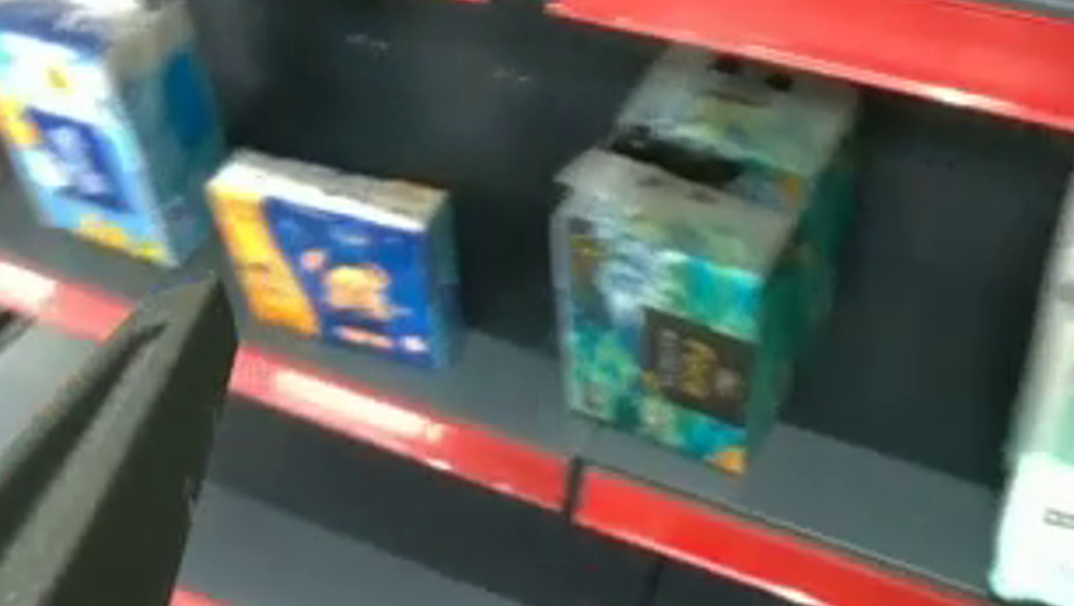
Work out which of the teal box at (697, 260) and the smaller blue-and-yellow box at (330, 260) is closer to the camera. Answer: The teal box
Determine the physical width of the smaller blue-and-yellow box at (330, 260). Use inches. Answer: 6.4 inches
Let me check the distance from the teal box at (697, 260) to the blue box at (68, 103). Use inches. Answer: 18.7 inches
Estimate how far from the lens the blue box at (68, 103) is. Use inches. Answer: 31.7 inches
